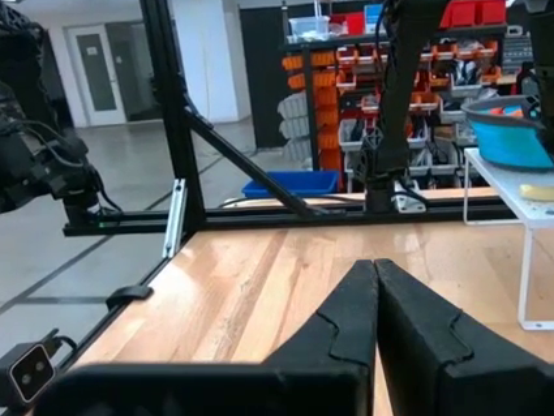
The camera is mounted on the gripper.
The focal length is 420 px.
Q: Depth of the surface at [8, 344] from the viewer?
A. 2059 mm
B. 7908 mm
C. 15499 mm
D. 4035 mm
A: A. 2059 mm
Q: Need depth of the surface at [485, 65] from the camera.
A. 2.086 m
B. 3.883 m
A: A. 2.086 m
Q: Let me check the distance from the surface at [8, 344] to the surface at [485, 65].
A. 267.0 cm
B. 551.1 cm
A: A. 267.0 cm
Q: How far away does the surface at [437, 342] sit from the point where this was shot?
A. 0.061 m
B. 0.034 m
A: A. 0.061 m
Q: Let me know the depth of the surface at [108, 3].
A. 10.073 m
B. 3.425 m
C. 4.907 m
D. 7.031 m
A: C. 4.907 m
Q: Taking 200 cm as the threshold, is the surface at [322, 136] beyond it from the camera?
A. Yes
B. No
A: A. Yes
